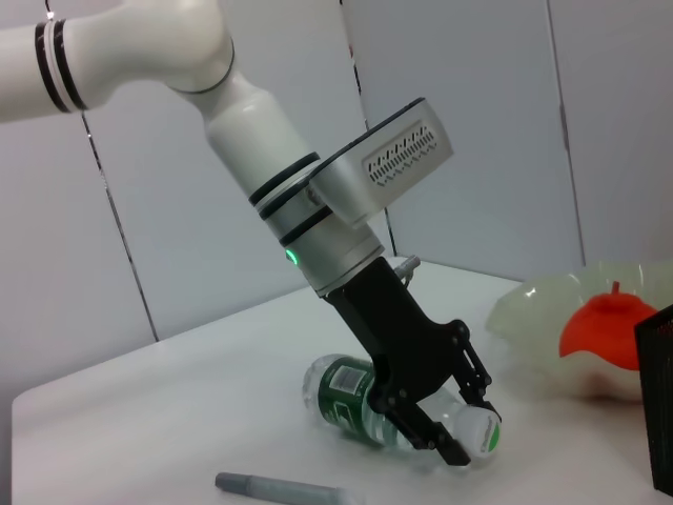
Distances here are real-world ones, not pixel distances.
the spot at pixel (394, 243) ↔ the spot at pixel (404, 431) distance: 0.65 meters
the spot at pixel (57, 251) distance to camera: 0.85 meters
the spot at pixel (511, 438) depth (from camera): 0.48 meters
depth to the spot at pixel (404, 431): 0.42 meters
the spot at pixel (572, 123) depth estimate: 0.66 meters
